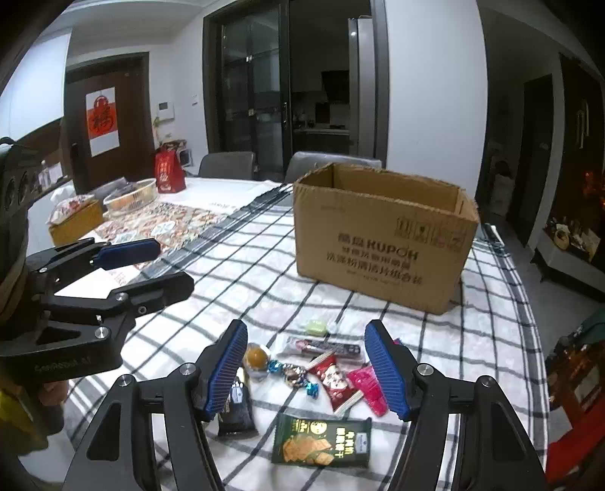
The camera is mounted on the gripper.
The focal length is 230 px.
**What's the distance to the open brown cardboard box located at (384, 242) from the camera position?**
roughly 26.6 cm

**The dark green cracker packet located at (321, 442) and the pink sachet located at (367, 385): which of them is farther from the lens?**
the pink sachet

**Can you tell me whether pixel (210, 351) or the round orange sweet located at (256, 357) is closer to the camera?**
pixel (210, 351)

**Distance, the round orange sweet located at (256, 357) to the dark green cracker packet located at (321, 442)?**
roughly 11.4 cm

**Distance of the pink sachet located at (367, 385) relative to pixel (190, 245)?**
roughly 43.7 cm

**Looking at this photo, is pixel (190, 245) farther from the camera than pixel (313, 363)? Reply YES or NO.**
YES

**Can you tell if pixel (392, 357) is closer to the camera than pixel (267, 138)? Reply YES or NO.**
YES

**How much is the distance from the open brown cardboard box located at (384, 242) to pixel (392, 357)?**
roughly 20.1 cm

